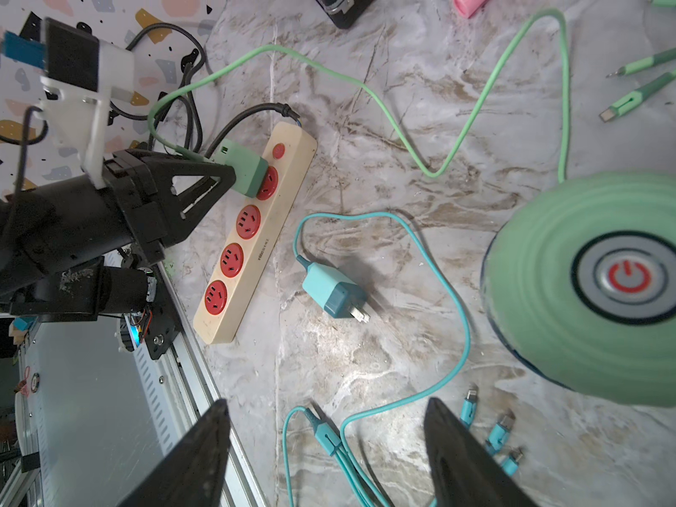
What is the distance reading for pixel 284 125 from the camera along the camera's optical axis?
30.7cm

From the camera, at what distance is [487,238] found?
0.220 meters

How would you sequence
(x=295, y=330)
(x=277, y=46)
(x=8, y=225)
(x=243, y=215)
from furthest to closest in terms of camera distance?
(x=277, y=46) > (x=243, y=215) > (x=295, y=330) > (x=8, y=225)

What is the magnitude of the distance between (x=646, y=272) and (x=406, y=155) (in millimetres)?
194

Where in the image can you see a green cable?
[366, 87]

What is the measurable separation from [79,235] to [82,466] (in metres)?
0.501

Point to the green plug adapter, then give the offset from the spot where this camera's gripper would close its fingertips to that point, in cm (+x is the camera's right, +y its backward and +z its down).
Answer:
(246, 173), offset (-9.2, -19.3, -12.7)

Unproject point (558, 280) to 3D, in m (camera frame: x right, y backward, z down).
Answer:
(0.079, -0.105, 0.009)

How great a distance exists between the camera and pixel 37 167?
0.504m

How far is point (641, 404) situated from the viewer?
0.320 feet

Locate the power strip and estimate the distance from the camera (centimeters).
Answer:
(253, 245), 30.5 centimeters

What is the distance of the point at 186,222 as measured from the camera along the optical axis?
23.7cm

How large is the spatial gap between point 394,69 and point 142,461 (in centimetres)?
55.4

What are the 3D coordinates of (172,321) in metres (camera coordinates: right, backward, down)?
(-0.229, -0.385, 0.088)

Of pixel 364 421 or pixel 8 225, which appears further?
pixel 364 421

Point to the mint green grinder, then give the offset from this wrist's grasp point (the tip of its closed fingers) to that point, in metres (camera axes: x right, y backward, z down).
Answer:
(613, 286), offset (0.094, -0.002, -0.040)

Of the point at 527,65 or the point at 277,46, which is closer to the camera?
the point at 527,65

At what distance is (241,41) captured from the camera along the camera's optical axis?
42.0 cm

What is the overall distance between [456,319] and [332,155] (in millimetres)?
193

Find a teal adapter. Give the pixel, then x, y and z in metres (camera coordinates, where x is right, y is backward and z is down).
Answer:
(334, 290), at (-0.003, -0.231, 0.028)

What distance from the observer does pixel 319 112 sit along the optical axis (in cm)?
32.2

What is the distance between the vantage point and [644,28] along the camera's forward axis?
0.194m
